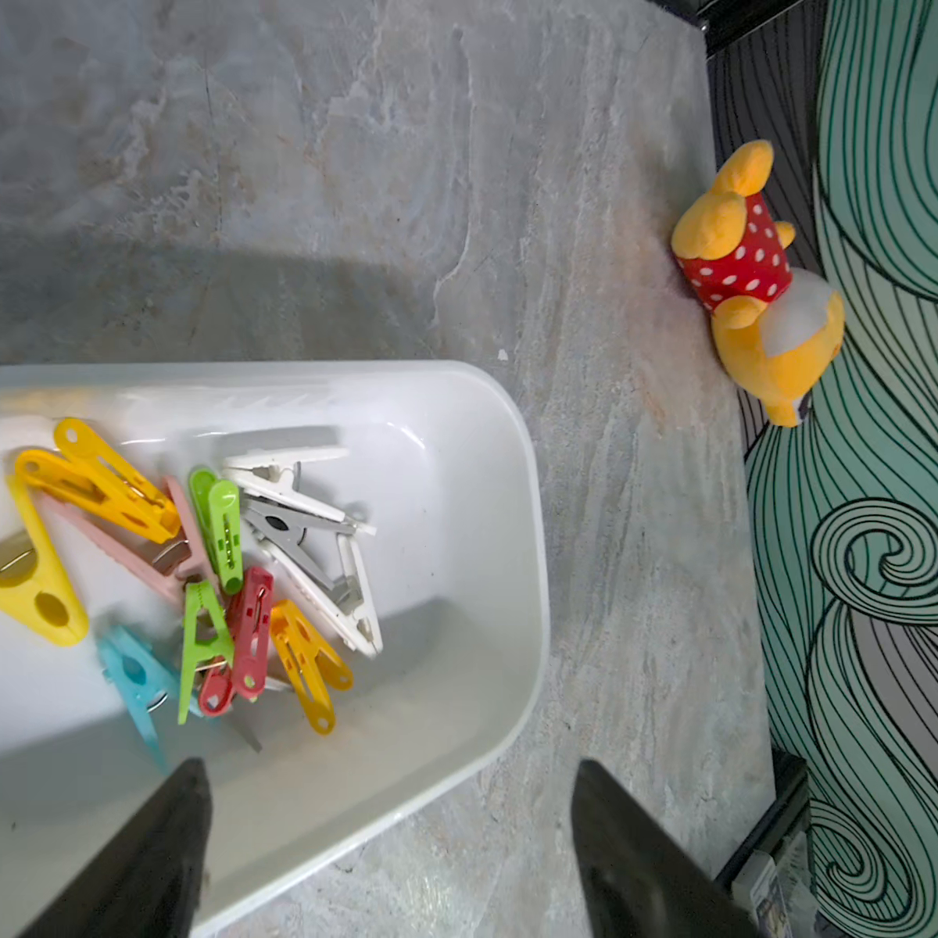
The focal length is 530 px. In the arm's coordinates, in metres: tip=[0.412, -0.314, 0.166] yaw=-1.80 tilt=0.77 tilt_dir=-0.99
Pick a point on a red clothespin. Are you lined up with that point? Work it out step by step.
Red clothespin: at (243, 678)
Going straight down, the gripper lands at: (204, 637)
Offset right in the picture: about 0.015 m
Offset up in the picture: about -0.017 m
Picture right, in the arm's axes = (cos(yaw), sin(yaw)) = (cos(-1.80), sin(-1.80)) = (-0.227, -0.974)
Picture up, in the arm's axes = (-sin(yaw), cos(yaw)) = (0.974, -0.227)
Move = offset right * picture right + offset up * picture up = 0.015 * (-0.227, -0.974) + (-0.017) * (0.974, -0.227) = (-0.020, -0.011) m
Goal = tip + move = (0.412, -0.314) + (-0.020, -0.011) = (0.392, -0.325) m
Length of the move = sqrt((-0.020)^2 + (-0.011)^2) = 0.023 m
Lined up (within 0.02 m)? 0.023 >= 0.02, so no
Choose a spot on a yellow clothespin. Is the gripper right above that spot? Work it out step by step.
Yellow clothespin: at (30, 594)
Going straight down, the gripper lands at: (204, 637)
Offset right in the picture: about -0.057 m
Offset up in the picture: about 0.019 m
Picture right, in the arm's axes = (cos(yaw), sin(yaw)) = (cos(-1.80), sin(-1.80)) = (-0.227, -0.974)
Picture up, in the arm's axes = (-sin(yaw), cos(yaw)) = (0.974, -0.227)
Move = offset right * picture right + offset up * picture up = -0.057 * (-0.227, -0.974) + 0.019 * (0.974, -0.227) = (0.031, 0.051) m
Goal = tip + move = (0.412, -0.314) + (0.031, 0.051) = (0.443, -0.263) m
Length of the move = sqrt(0.031^2 + 0.051^2) = 0.060 m
Lined up (within 0.02 m)? 0.060 >= 0.02, so no
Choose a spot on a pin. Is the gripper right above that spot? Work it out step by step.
Pin: at (316, 669)
Going straight down, the gripper lands at: (204, 637)
Offset right in the picture: about 0.055 m
Offset up in the picture: about -0.023 m
Picture right, in the arm's axes = (cos(yaw), sin(yaw)) = (cos(-1.80), sin(-1.80)) = (-0.227, -0.974)
Picture up, in the arm's axes = (-sin(yaw), cos(yaw)) = (0.974, -0.227)
Move = offset right * picture right + offset up * picture up = 0.055 * (-0.227, -0.974) + (-0.023) * (0.974, -0.227) = (-0.035, -0.048) m
Goal = tip + move = (0.412, -0.314) + (-0.035, -0.048) = (0.377, -0.362) m
Length of the move = sqrt((-0.035)^2 + (-0.048)^2) = 0.059 m
Lined up (within 0.02 m)? 0.059 >= 0.02, so no
